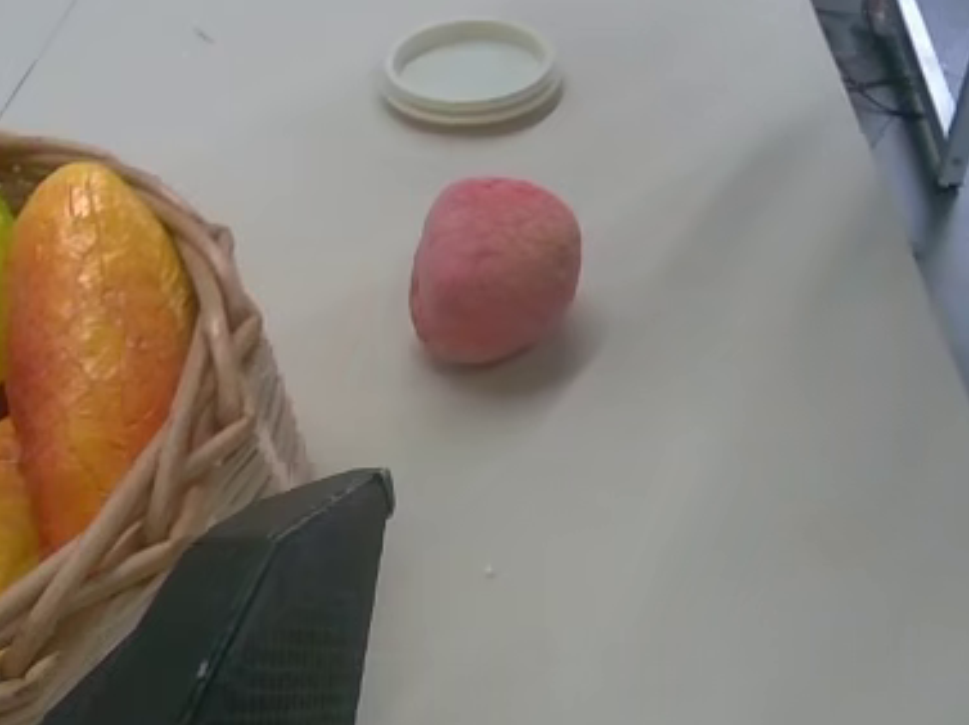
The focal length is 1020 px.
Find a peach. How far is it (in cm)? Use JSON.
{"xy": [497, 260], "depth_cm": 31.1}
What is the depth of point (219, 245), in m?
0.218
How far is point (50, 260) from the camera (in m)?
0.205
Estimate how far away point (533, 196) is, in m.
0.323
